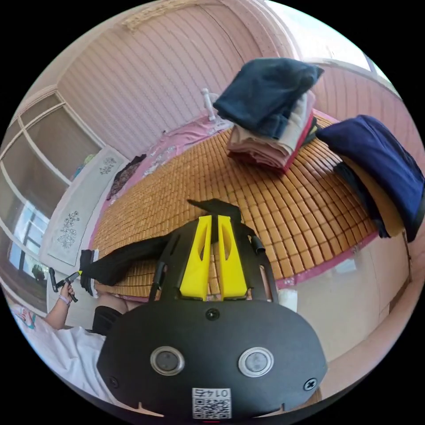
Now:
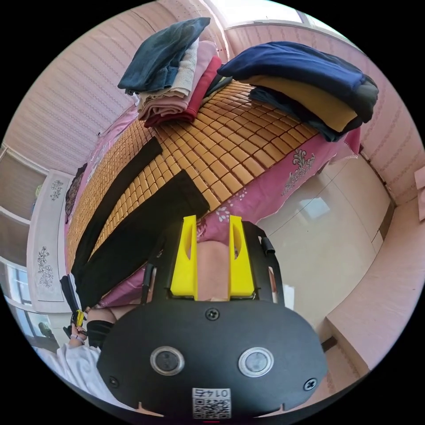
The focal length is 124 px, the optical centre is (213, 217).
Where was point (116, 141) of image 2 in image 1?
[185, 150]
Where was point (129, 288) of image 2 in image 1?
hidden
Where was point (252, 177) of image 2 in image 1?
[323, 260]
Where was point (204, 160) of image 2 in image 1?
[288, 227]
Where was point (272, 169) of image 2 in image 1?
[338, 257]
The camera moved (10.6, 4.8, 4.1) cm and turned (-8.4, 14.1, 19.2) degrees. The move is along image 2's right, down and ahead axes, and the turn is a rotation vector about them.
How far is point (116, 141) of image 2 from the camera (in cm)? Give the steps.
Match in image 1: (185, 150)
Lens distortion: too large to triangulate
Estimated depth: about 49.7 cm
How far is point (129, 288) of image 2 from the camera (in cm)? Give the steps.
Match in image 1: hidden, so can't triangulate
Estimated depth: about 24.7 cm
